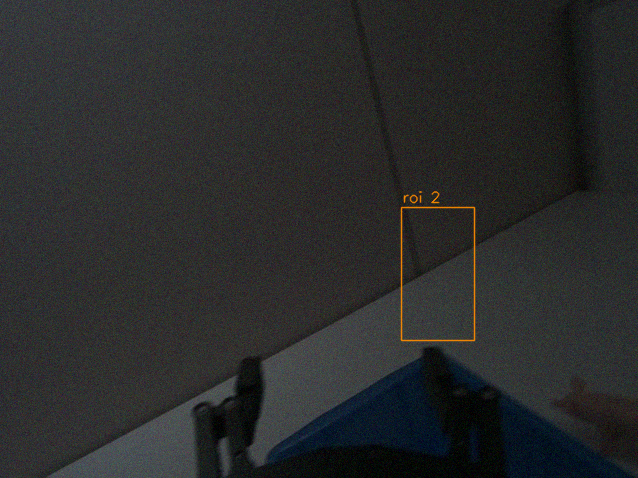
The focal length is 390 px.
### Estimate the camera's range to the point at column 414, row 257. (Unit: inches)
25.4

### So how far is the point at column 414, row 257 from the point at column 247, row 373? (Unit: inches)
20.3

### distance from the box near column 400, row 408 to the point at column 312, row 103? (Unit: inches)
15.3

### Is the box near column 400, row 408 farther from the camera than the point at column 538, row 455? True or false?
True.

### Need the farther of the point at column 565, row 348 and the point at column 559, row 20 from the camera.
point at column 559, row 20

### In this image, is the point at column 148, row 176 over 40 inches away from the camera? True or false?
False.

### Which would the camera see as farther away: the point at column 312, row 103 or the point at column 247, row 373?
point at column 312, row 103

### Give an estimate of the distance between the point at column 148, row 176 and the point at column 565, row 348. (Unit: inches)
19.6

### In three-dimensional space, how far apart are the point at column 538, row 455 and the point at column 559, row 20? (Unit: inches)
28.8

